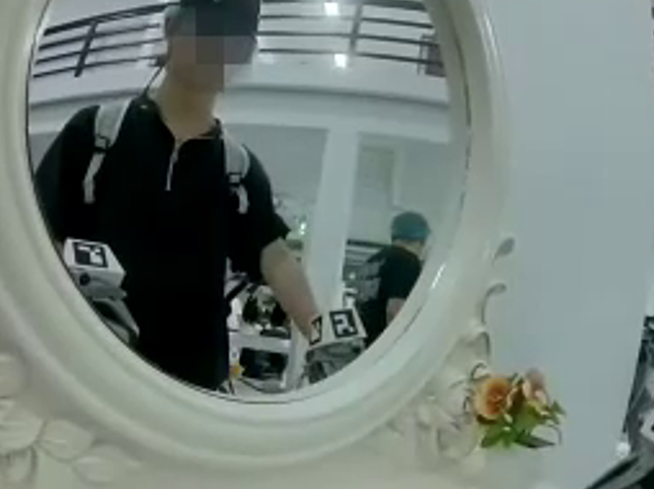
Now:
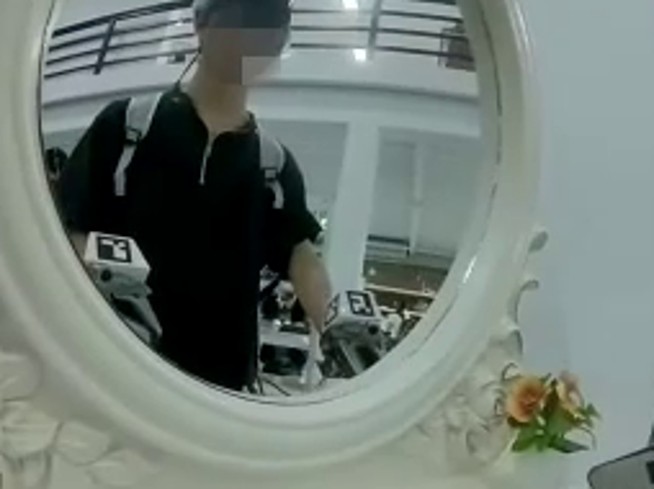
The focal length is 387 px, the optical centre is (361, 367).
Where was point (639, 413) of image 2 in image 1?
[609, 413]
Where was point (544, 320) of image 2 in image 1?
[511, 322]
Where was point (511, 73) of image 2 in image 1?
[480, 82]
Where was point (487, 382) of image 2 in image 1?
[456, 381]
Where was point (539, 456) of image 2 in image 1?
[506, 452]
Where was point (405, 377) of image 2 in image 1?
[377, 376]
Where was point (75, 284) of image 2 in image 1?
[61, 288]
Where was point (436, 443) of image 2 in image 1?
[407, 440]
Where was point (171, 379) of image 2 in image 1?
[152, 379]
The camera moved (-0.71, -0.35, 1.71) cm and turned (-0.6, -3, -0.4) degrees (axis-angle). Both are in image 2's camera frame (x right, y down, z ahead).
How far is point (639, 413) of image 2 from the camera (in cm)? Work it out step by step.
In image 1: (609, 413)
Lens distortion: too large to triangulate
Depth: about 70.3 cm
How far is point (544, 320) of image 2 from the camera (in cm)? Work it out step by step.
In image 1: (511, 322)
Lens distortion: too large to triangulate
Depth: about 50.7 cm
